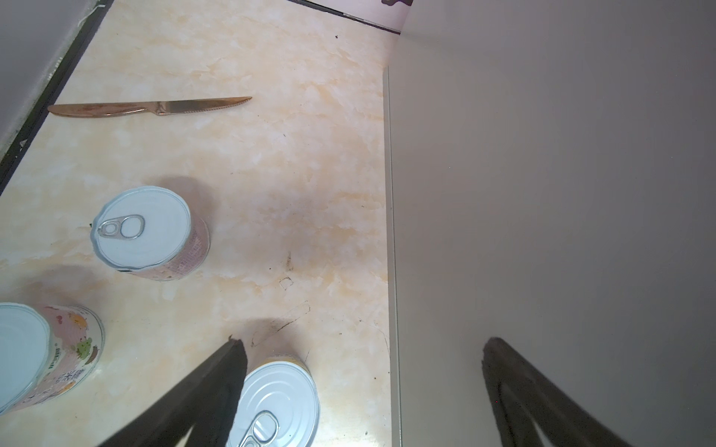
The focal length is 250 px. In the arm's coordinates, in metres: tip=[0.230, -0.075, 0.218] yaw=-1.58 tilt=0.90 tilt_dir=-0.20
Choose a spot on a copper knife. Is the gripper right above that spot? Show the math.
Copper knife: pixel (160, 107)
Going straight down, the gripper lands at: (314, 339)
Error right in the picture ≈ -0.217 m
Error up in the picture ≈ 0.257 m
Picture right, in the arm's axes = (cos(yaw), sin(yaw)) = (cos(-1.58), sin(-1.58)) = (-0.009, -1.000)
Picture up, in the arm's axes = (-sin(yaw), cos(yaw)) = (1.000, -0.009)
Move = error right × picture right + error up × picture up = -0.217 × (-0.009, -1.000) + 0.257 × (1.000, -0.009) = (0.259, 0.215) m
Target = tip + move = (0.230, -0.075) + (0.259, 0.215) = (0.489, 0.140) m
Length of the move = √(0.259² + 0.215²) = 0.337 m
Lined up (within 0.02 m)? 0.337 ≥ 0.02, so no
